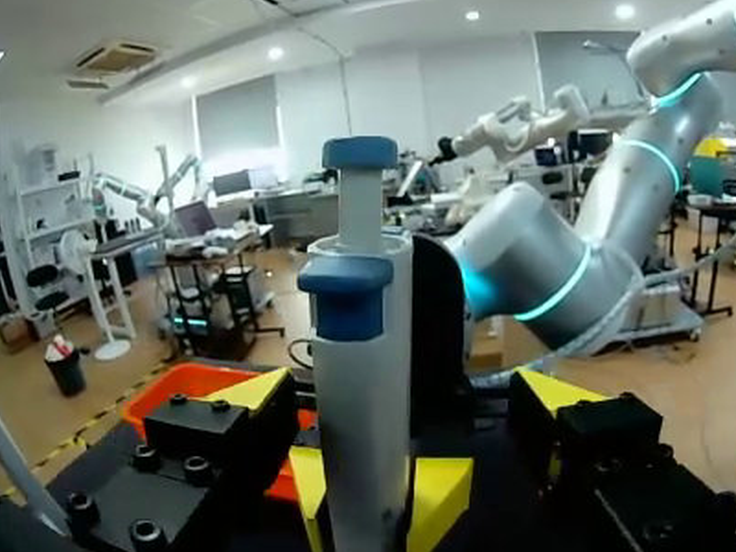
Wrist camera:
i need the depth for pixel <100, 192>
228.0 cm, roughly.
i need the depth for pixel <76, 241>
232.1 cm, roughly.
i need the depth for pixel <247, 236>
219.7 cm, roughly.
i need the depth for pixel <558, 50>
400.8 cm, roughly.
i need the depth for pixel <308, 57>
458.1 cm, roughly.
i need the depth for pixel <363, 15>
326.7 cm, roughly.
